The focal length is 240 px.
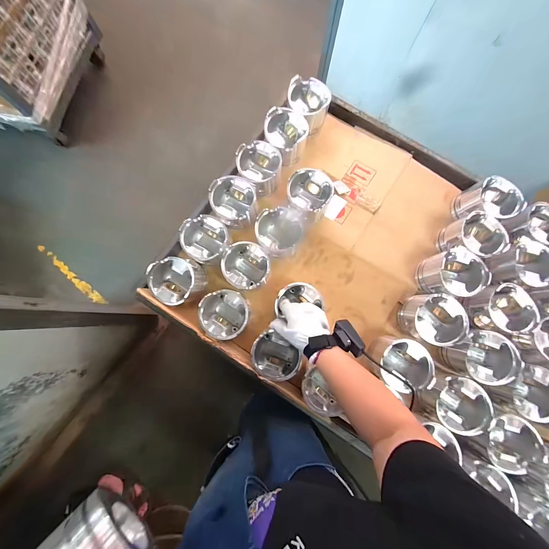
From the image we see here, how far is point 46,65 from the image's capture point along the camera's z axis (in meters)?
1.16

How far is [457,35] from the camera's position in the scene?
981 millimetres

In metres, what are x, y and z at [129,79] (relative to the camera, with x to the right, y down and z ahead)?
(-0.643, -0.860, 1.083)

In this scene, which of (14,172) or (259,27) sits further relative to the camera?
(14,172)

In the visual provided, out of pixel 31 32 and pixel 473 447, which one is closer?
pixel 473 447

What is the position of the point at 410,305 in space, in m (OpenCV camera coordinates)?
(0.325, 0.075, 0.585)

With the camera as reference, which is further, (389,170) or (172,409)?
(172,409)

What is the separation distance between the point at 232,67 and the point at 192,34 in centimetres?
21.1

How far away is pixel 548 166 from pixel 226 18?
167.3 cm

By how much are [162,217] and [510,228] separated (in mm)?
1473

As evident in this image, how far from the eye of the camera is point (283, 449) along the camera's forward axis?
454 millimetres

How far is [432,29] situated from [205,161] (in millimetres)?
1172

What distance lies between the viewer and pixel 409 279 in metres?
0.64

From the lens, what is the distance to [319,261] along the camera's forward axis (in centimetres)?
65.0

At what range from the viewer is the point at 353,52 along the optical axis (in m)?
1.21

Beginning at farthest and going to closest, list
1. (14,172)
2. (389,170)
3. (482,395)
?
(14,172), (389,170), (482,395)

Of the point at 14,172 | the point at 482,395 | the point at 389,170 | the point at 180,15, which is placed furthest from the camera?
the point at 14,172

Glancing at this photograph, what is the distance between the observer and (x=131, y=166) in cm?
125.1

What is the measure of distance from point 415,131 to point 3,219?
2.23 metres

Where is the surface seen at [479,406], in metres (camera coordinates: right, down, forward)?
(0.432, 0.278, 0.516)

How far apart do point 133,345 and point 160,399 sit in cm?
37.4

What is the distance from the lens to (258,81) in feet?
4.23

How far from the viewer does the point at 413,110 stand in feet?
3.99
